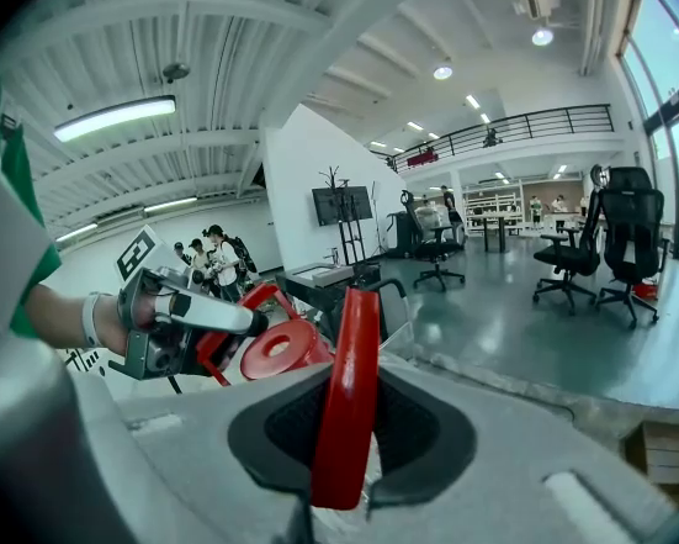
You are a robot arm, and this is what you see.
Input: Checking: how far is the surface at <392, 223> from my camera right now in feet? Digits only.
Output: 13.2
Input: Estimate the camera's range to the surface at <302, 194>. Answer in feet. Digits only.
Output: 10.0
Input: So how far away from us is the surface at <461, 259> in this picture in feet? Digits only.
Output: 9.6
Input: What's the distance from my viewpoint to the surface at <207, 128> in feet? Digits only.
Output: 6.0
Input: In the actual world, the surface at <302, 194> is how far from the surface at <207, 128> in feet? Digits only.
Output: 5.7
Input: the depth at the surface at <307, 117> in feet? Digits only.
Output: 9.7
